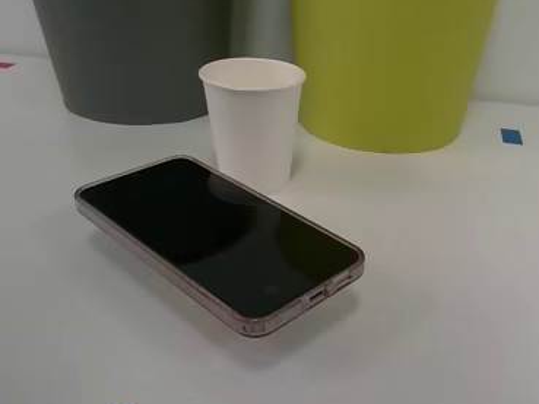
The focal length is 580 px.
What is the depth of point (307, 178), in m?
0.446
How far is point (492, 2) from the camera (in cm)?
46.1
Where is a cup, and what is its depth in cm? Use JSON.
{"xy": [250, 121], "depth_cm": 37.5}
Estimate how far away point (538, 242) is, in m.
0.389
